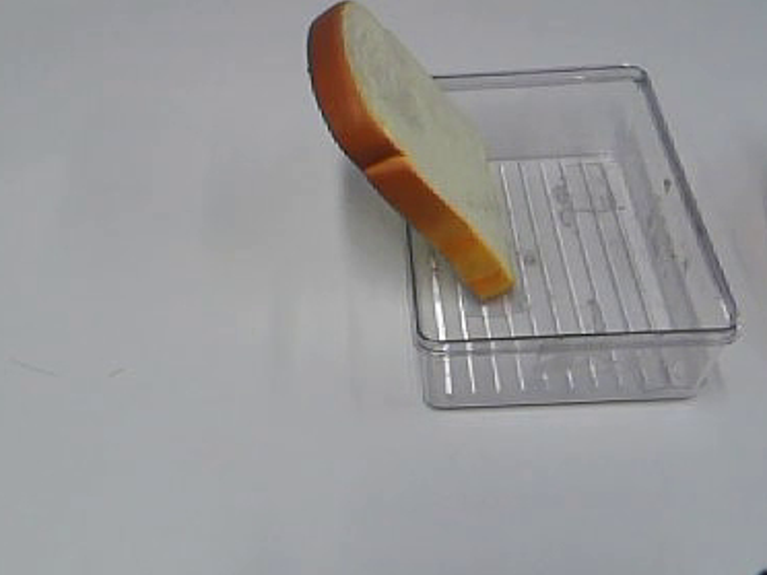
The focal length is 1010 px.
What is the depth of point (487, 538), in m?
0.410
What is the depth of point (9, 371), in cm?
47.9
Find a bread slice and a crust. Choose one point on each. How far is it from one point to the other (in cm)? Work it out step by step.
Bread slice: at (419, 149), depth ≈ 45.0 cm
Crust: at (363, 139), depth ≈ 42.5 cm
Difference across the image ≈ 2.5 cm
Depth difference = 45.0 - 42.5 = 2.5 cm
Distance = sqrt(difference across the image^2 + depth difference^2) = sqrt(2.5^2 + 2.5^2) = 3.5 cm
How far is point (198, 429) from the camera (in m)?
0.452
